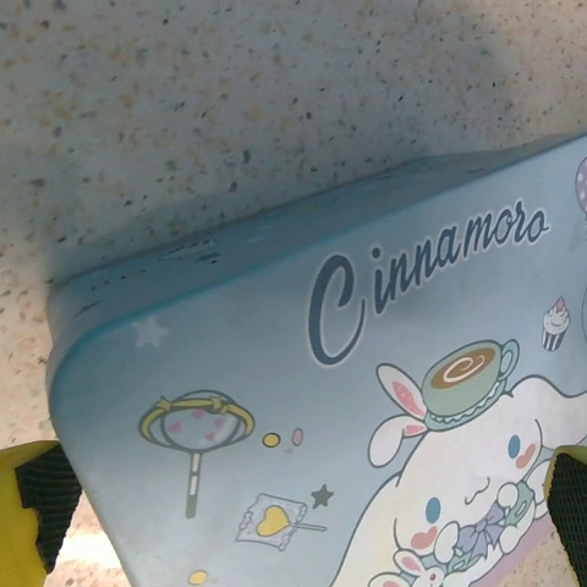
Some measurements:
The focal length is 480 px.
In the wrist-mounted camera's picture, how far above or below the tool's aim does the tin at (x=327, y=391) appear? Answer: Up: 0.8 cm.
how much further forward from the gripper tips to the tin at (x=327, y=391) Answer: Approx. 1.4 cm.
How far left or right of the fingertips is the tin at (x=327, y=391)? Answer: Right: 0.4 cm.
